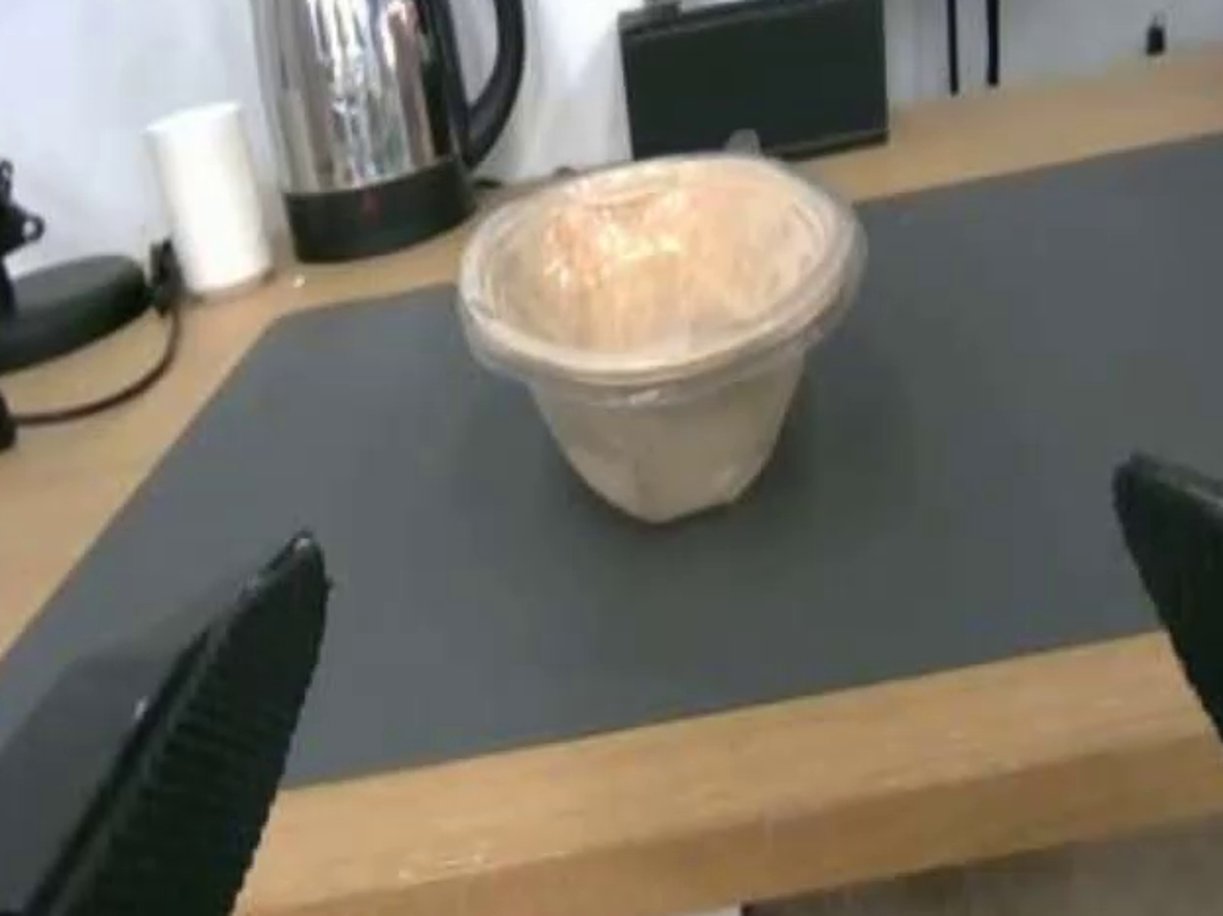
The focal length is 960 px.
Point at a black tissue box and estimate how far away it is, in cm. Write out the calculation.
Position in the image: (783, 67)
Edge pixels: (626, 86), (884, 56)
Apparent size = sqrt((884 - 626)**2 + (86 - 56)**2) = 260 px
Physical size ~ 19.5 cm
Distance = focal length * physical size / apparent size = 960 * 19.5 / 260 = 72.0 cm
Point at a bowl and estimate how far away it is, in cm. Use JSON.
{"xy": [657, 293], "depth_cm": 43.4}
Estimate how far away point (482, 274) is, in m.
0.369
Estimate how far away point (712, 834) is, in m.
0.227
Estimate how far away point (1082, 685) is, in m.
0.240
